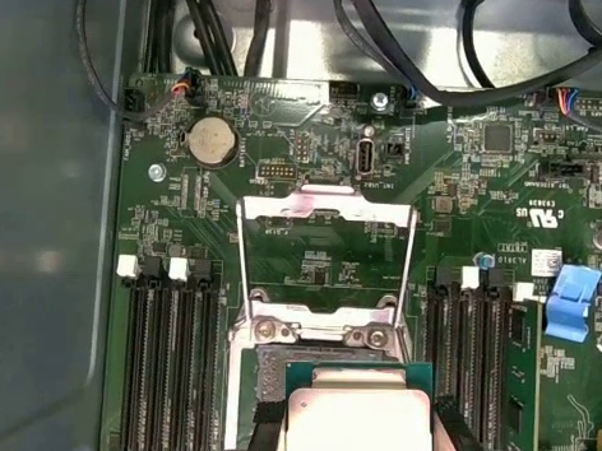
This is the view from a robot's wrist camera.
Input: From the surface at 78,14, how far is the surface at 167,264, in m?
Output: approx. 0.099 meters
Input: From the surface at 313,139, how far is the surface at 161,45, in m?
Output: approx. 0.088 meters
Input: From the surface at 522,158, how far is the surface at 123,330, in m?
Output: approx. 0.185 meters
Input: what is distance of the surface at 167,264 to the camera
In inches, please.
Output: approx. 8.4 inches
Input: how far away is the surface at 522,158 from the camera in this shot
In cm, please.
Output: approx. 21.3 centimeters
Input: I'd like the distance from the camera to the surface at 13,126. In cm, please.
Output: approx. 15.0 centimeters
